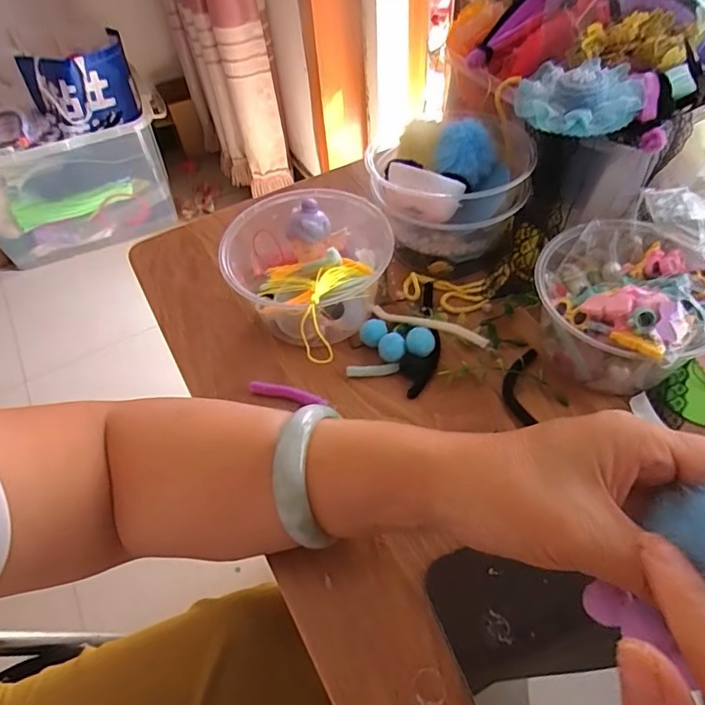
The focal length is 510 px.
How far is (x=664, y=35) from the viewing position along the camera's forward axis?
353mm

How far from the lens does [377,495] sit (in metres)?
0.22

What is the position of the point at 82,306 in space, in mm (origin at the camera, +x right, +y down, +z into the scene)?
(-819, -138, 1579)

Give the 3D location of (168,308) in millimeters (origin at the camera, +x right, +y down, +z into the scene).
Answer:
(-141, -34, 399)

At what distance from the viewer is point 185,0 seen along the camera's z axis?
4.266 ft

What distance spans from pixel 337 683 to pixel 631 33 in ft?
1.44

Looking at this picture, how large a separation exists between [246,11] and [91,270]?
827 millimetres

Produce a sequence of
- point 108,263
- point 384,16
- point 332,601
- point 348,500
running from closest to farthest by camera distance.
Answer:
point 348,500, point 332,601, point 384,16, point 108,263

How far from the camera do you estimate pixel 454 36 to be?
1.343ft

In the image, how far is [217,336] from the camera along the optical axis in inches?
15.17

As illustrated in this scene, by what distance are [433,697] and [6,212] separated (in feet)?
4.92

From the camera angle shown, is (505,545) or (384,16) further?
(384,16)

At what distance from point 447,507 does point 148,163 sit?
141.9 cm

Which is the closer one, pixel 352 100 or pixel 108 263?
pixel 352 100

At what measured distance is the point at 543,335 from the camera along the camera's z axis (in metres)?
0.35

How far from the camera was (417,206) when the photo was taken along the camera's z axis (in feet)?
1.16

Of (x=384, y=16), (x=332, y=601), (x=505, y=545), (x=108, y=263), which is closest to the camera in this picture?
(x=505, y=545)

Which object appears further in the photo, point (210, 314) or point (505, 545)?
point (210, 314)

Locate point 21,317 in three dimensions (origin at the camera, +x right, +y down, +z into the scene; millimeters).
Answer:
(-986, -104, 1555)

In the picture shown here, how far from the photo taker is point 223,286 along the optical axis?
41.2 cm

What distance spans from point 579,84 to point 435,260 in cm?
14.2

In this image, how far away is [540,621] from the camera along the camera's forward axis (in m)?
0.25

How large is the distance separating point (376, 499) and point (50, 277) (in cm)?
157.9
